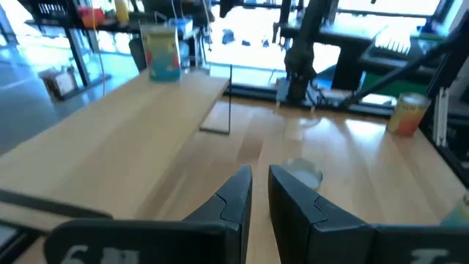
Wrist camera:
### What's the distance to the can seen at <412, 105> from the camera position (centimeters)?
57.9

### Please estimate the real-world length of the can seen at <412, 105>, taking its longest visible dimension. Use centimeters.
10.7

